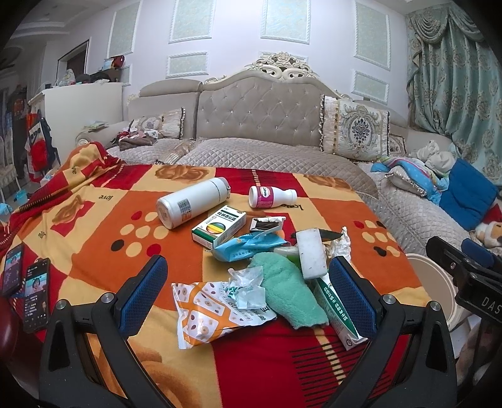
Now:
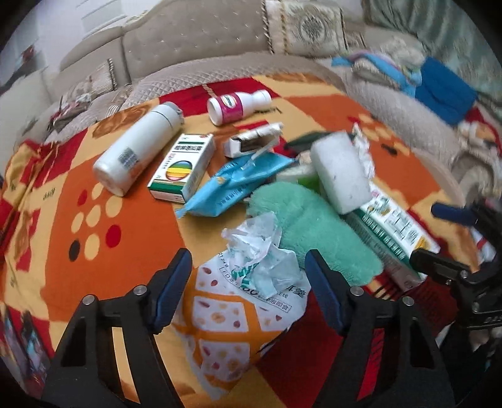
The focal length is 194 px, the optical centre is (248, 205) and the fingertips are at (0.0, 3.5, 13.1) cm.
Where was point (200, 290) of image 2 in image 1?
[203, 291]
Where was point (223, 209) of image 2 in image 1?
[235, 259]
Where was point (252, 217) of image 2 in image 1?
[249, 268]
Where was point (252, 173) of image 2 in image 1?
[259, 243]
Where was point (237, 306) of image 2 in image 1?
[221, 306]
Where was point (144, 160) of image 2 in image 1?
[194, 212]
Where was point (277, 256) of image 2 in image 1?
[254, 289]
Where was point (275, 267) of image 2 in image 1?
[249, 293]
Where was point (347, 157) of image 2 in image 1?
[314, 244]
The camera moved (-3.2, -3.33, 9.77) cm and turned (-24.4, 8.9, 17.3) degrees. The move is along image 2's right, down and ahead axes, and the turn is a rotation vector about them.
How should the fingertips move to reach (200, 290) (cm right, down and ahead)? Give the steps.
Same point in image 1: (203, 291)
Lens distortion: small
Without the rotation = (203, 291) rotated by (24.4, -8.9, -17.3) degrees = (191, 219)
Parallax in y = 219 - 290 = -71 px
Pixels from centre = 219 - 205 = 14 px
Depth = (focal length * move down - pixels from centre * move ahead) / parallax = (194 * (-3.33) - 14 * 9.77) / (-71) = (-646.02 - 136.78) / (-71) = -782.8 / (-71) = 11.0 cm
Right of the camera ≈ -3.0 cm
Down from the camera ≈ 5.3 cm
Offset = (right, down, depth) - fingertips = (-3.0, 5.3, 11.0) - (0.0, 3.5, 13.1) = (-3.0, 1.8, -2.1) cm
Is that point where the fingertips would close? maybe
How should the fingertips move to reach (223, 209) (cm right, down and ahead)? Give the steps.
Same point in image 1: (235, 259)
Lens distortion: too large to triangulate
Depth by eye ≈ 17.4 cm
Right of the camera = (x - centre x) * depth / focal length = (223 - 248) * 17.4 / 194 = -2.2 cm
Down from the camera = (y - centre y) * depth / focal length = (209 - 205) * 17.4 / 194 = 0.4 cm
Offset = (right, down, depth) - fingertips = (-2.2, 0.4, 17.4) - (0.0, 3.5, 13.1) = (-2.2, -3.1, 4.3) cm
Is that point where the fingertips would close? no
